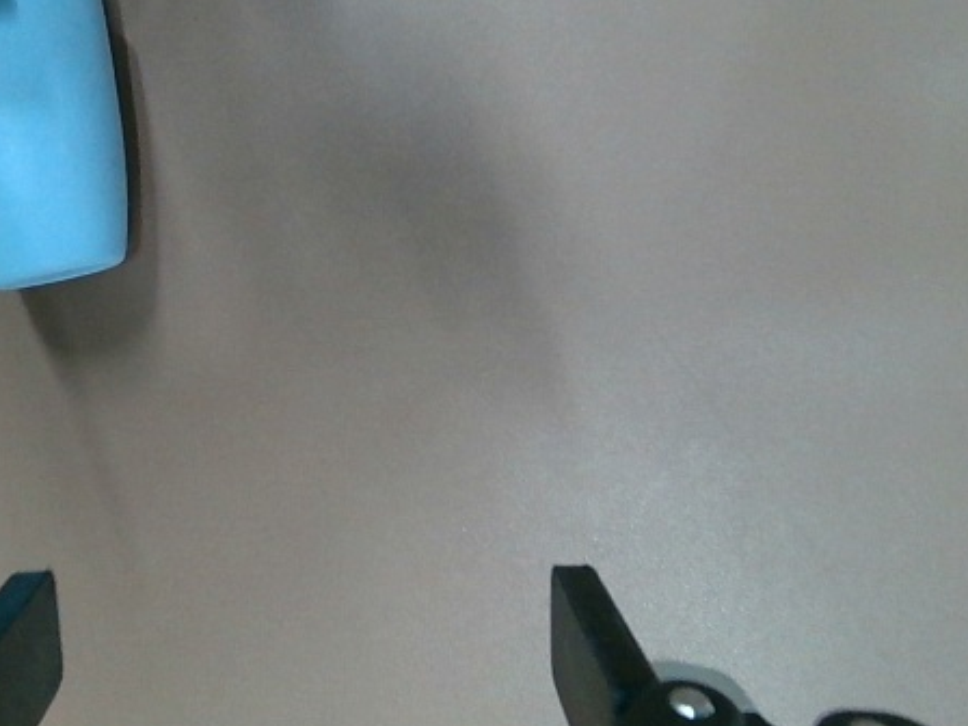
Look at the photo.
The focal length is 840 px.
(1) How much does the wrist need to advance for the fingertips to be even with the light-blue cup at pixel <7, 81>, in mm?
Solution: ~135 mm.
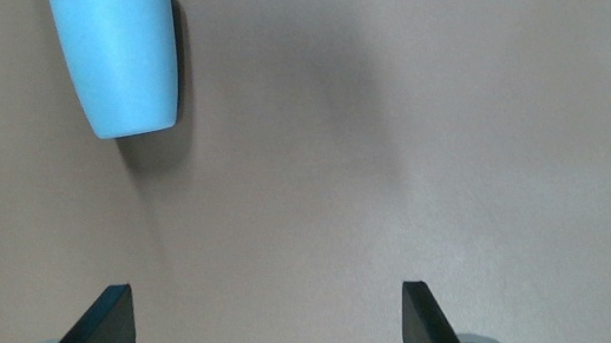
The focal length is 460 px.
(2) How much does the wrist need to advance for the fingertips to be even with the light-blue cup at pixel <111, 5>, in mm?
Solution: ~132 mm.
